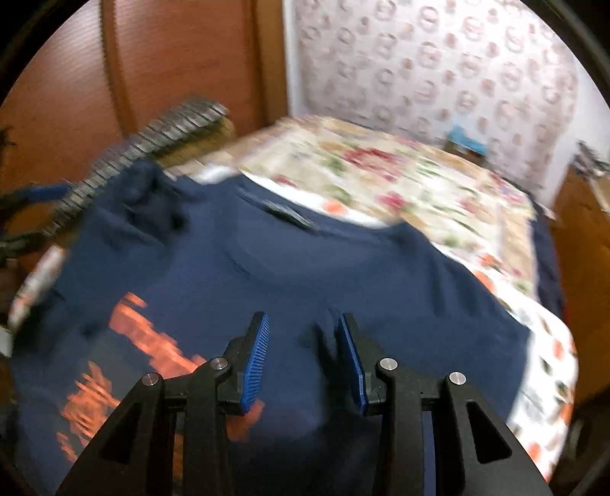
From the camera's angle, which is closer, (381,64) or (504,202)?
(504,202)

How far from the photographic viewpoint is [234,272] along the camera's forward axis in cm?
17.7

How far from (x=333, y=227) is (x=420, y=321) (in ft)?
0.343

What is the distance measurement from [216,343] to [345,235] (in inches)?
5.05

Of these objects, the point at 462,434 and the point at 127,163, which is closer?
the point at 462,434

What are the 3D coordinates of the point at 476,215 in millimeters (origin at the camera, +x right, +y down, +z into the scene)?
(615, -164, 675)

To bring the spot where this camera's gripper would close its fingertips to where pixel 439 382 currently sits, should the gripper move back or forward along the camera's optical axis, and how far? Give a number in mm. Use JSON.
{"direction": "back", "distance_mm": 62}

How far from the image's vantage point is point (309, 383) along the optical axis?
122 mm

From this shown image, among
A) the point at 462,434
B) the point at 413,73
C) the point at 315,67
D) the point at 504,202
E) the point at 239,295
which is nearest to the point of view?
the point at 462,434

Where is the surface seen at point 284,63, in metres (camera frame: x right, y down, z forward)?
(-0.153, -1.704, 1.535)

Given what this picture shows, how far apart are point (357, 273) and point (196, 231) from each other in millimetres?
144

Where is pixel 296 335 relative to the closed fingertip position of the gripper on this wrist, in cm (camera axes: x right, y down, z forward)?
(-0.5, 0.9, 1.4)

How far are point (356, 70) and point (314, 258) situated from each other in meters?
1.976

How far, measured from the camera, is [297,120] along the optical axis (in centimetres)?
116.9

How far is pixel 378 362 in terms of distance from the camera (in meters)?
0.074

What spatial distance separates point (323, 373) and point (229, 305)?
0.079 meters

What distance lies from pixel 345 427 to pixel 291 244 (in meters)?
0.138

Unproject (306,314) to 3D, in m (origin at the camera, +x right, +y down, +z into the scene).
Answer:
(0.002, 0.034, 0.153)

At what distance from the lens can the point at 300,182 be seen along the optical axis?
0.740 m

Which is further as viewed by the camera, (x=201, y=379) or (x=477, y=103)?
(x=477, y=103)

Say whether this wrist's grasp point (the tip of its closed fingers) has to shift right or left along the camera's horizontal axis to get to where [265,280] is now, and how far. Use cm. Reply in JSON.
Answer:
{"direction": "left", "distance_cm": 2.8}

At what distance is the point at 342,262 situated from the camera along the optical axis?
178 millimetres

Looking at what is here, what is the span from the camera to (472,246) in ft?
1.879

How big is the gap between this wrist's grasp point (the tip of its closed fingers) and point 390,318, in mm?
57

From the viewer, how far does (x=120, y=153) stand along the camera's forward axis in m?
0.214

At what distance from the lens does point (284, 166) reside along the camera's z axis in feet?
2.665

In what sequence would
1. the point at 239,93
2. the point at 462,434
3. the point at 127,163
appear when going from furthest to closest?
the point at 239,93 → the point at 127,163 → the point at 462,434
